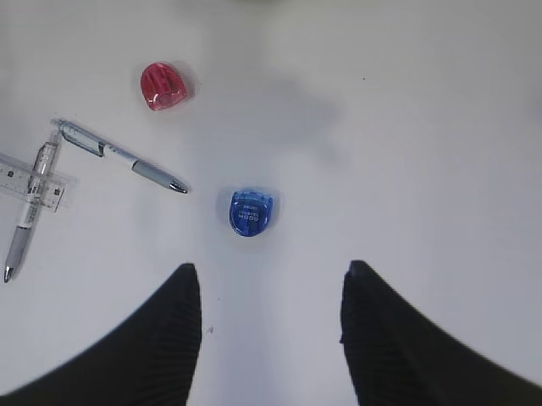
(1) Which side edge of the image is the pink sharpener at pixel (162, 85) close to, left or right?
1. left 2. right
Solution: 1
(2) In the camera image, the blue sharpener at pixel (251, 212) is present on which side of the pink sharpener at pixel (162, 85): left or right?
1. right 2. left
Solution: 1
